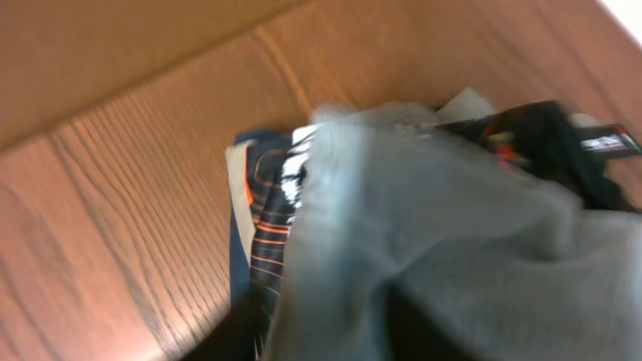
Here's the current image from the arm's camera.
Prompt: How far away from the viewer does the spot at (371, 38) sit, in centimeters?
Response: 32.8 centimeters.

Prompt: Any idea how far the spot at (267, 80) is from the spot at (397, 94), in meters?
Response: 0.126 meters.

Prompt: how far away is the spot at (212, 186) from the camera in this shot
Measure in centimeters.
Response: 27.8 centimeters.

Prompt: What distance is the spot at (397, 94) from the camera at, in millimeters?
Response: 315 millimeters.

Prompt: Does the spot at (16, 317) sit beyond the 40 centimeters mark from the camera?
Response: No.

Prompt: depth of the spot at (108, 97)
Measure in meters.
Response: 0.289 meters.

